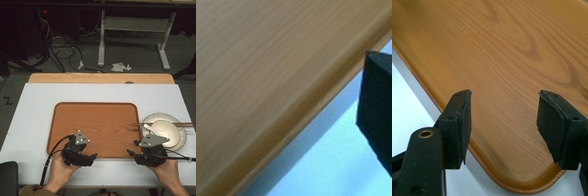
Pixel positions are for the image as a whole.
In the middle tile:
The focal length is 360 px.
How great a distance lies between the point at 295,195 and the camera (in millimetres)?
134

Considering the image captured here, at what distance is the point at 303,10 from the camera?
0.510 ft

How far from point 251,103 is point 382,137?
56mm

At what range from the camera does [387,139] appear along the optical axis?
0.316ft

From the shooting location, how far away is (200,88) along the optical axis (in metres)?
0.13

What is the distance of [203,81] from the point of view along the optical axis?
0.443 feet

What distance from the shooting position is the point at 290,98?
143 millimetres

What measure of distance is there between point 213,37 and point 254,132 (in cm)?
4.2

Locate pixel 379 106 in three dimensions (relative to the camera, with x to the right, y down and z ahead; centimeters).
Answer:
(2.1, 0.2, 9.7)

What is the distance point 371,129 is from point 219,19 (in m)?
0.08

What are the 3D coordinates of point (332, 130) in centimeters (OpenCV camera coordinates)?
(1.4, 1.2, 14.5)

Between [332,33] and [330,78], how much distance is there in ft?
0.07

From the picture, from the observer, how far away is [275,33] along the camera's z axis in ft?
0.49

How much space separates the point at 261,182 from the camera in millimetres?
131

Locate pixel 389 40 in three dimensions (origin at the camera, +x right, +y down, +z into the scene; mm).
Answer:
(36, -23, 149)

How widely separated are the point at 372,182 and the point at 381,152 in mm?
48

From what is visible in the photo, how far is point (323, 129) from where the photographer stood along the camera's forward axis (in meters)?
0.14

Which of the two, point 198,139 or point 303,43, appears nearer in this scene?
point 198,139

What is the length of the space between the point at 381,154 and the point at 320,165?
43 mm
